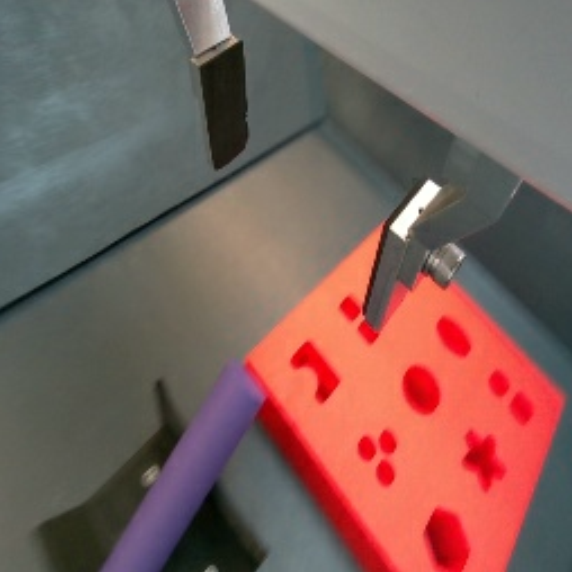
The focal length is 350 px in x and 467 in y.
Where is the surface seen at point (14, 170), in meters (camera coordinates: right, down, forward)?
(-0.264, -0.085, 0.333)

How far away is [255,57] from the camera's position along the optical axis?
49.8cm

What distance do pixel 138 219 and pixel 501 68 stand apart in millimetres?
402

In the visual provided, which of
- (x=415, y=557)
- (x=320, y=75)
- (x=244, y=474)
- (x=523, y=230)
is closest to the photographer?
(x=415, y=557)

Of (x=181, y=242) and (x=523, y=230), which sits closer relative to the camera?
(x=181, y=242)

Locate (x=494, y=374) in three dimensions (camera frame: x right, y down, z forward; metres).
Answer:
(0.212, 0.068, 0.359)

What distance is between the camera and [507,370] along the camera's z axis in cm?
36.0

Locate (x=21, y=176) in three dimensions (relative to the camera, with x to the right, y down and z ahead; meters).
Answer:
(-0.259, -0.080, 0.336)

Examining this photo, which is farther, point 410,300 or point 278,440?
point 410,300

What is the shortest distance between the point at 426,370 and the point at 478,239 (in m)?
0.221

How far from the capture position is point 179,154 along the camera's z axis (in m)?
0.431

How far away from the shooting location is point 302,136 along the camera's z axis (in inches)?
21.86

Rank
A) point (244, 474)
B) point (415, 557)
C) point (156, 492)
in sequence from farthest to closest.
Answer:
1. point (244, 474)
2. point (415, 557)
3. point (156, 492)

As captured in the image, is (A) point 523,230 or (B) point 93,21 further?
(A) point 523,230

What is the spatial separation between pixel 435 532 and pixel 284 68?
1.590 ft

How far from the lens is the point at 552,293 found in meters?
0.446

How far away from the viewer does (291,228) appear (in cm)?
46.0

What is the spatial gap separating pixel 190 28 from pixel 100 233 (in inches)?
11.76

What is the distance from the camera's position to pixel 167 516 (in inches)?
8.78

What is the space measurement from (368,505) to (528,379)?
0.690 feet

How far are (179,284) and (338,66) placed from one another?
36.4 cm

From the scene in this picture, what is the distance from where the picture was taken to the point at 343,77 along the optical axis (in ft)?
1.802

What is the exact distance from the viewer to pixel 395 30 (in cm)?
7.3
